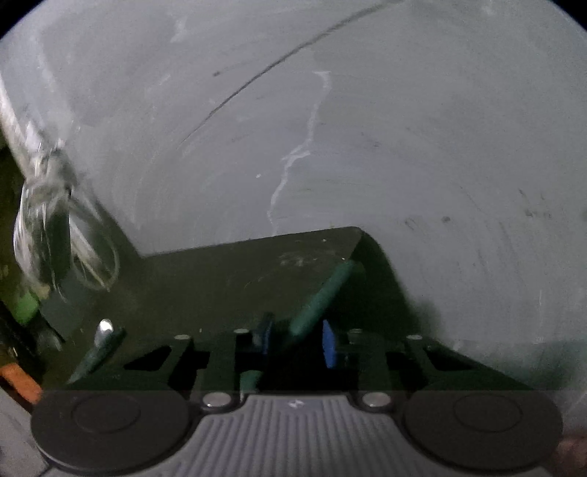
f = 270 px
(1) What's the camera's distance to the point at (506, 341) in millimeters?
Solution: 210
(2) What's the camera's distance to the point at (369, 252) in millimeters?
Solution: 229
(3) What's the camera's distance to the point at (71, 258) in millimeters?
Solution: 595
